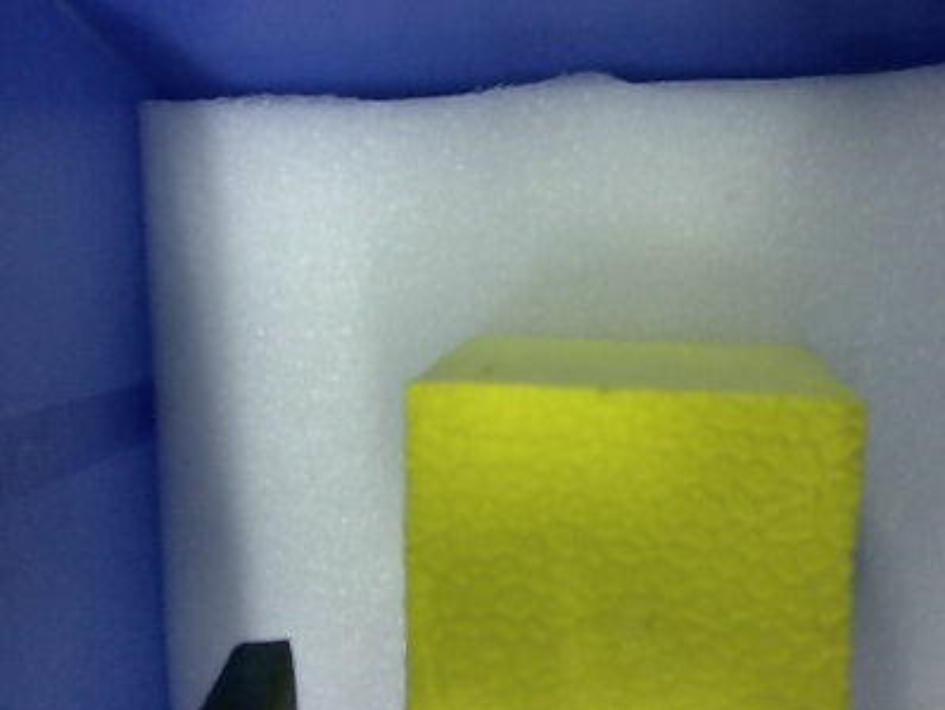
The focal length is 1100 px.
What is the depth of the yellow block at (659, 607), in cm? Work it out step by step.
Real size: about 5.9 cm
Edges: (408, 606), (854, 609)
Apparent size = sqrt((854 - 408)^2 + (609 - 606)^2) = 446 px
Distance from the camera = focal length * real size / apparent size = 1100 * 5.9 / 446 = 14.6 cm
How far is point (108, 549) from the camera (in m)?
0.19
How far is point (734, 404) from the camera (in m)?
0.14
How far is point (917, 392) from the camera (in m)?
0.19
